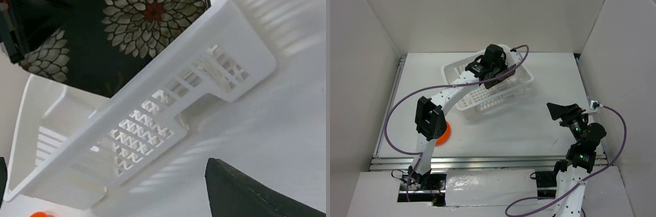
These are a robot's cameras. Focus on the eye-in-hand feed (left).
end effector advance needed to reach the rack at [169, 130]: 21 centimetres
gap fingertips the dark plate at [128, 14]: 34 centimetres
the rack at [169, 130] left-right relation to gripper: right
